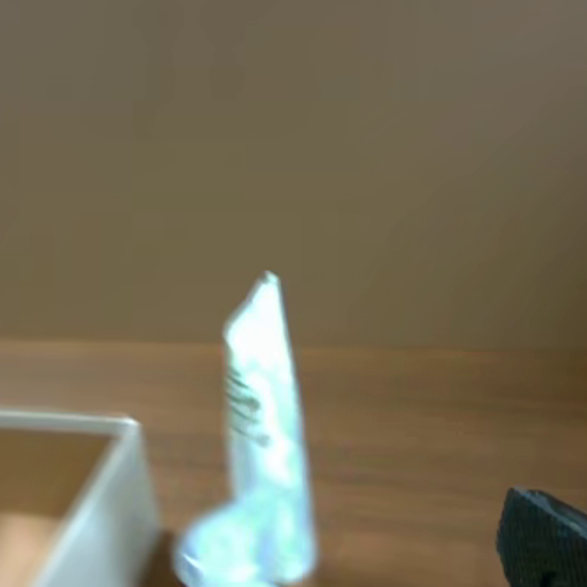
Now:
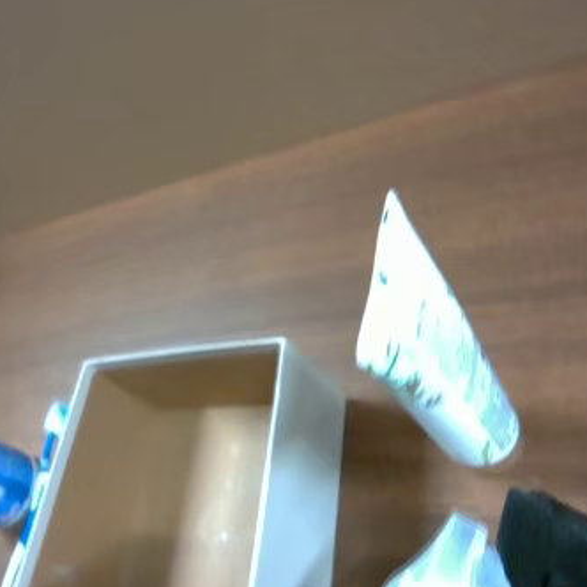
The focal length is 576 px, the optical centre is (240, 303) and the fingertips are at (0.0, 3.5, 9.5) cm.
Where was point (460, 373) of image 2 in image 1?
[286, 437]
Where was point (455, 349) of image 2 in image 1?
[286, 413]
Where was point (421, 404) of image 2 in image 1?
[252, 439]
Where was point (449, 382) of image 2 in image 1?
[278, 435]
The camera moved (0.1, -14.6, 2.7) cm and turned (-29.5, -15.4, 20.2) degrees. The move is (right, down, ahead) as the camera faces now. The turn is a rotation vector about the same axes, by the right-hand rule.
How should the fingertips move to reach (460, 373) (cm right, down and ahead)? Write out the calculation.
In image 1: (286, 437)
Lens distortion: small
Without the rotation = (286, 437) rotated by (29.5, 15.4, -20.2) degrees = (445, 80)
Shift in y = 80 - 373 = -293 px
Pixels from centre = 80 - 303 = -223 px
Depth = (focal length × move down - pixels from centre × move ahead) / shift = (576 × (-14.6) - (-223) × 2.7) / (-293) = (-8409.6 - (-602.1)) / (-293) = -7807.5 / (-293) = 26.6 cm
Right of the camera = (x - centre x) × depth / focal length = (460 - 240) × 26.6 / 576 = 10.2 cm
Down from the camera = (y - centre y) × depth / focal length = (373 - 303) × 26.6 / 576 = 3.2 cm
Offset = (right, down, depth) - fingertips = (10.2, 3.2, 26.6) - (0.0, 3.5, 9.5) = (10.2, -0.3, 17.1) cm
Between the fingers? no
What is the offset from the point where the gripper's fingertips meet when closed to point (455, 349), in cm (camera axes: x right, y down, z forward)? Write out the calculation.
In image 1: (286, 413)
Lens distortion: small
Without the rotation = (286, 413) rotated by (29.5, 15.4, -20.2) degrees = (439, 53)
Shift in y = 53 - 349 = -296 px
Pixels from centre = 53 - 303 = -250 px
Depth = (focal length × move down - pixels from centre × move ahead) / shift = (576 × (-14.6) - (-250) × 2.7) / (-296) = (-8409.6 - (-675)) / (-296) = -7734.6 / (-296) = 26.1 cm
Right of the camera = (x - centre x) × depth / focal length = (455 - 240) × 26.1 / 576 = 9.7 cm
Down from the camera = (y - centre y) × depth / focal length = (349 - 303) × 26.1 / 576 = 2.1 cm
Offset = (right, down, depth) - fingertips = (9.7, 2.1, 26.1) - (0.0, 3.5, 9.5) = (9.7, -1.4, 16.6) cm
Between the fingers? no
